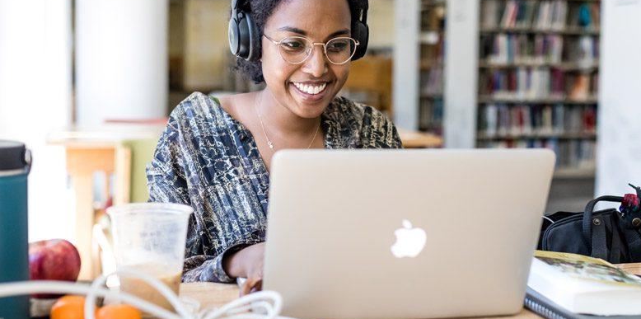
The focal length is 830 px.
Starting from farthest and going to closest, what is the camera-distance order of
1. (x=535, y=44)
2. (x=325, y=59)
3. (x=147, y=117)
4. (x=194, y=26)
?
(x=194, y=26) > (x=535, y=44) > (x=147, y=117) > (x=325, y=59)

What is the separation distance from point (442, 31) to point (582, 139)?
1533 mm

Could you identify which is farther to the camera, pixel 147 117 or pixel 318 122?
pixel 147 117

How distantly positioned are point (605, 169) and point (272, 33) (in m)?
3.85

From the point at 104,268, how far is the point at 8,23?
1.13m

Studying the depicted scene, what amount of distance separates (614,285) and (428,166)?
0.31m

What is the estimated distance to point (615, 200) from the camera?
159 centimetres

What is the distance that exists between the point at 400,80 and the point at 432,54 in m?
0.40

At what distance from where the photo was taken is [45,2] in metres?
4.01

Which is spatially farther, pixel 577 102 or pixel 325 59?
pixel 577 102

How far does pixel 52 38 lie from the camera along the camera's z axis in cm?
393

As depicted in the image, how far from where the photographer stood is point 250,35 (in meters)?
1.62

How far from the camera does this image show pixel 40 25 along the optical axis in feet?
11.4

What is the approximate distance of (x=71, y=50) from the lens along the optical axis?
4.45 metres

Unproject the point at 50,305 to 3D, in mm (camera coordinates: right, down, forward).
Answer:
(-326, 177, 1028)

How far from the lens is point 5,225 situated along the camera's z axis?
2.98ft

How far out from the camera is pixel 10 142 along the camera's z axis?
0.93m

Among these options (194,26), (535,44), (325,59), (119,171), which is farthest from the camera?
(194,26)

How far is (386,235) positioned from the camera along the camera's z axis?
963 millimetres

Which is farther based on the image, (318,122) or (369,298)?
(318,122)

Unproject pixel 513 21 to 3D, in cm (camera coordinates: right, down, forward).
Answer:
(154, -110, 654)

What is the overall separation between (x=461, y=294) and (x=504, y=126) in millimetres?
5849

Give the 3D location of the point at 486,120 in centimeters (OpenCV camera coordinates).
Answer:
(135, -31, 667)
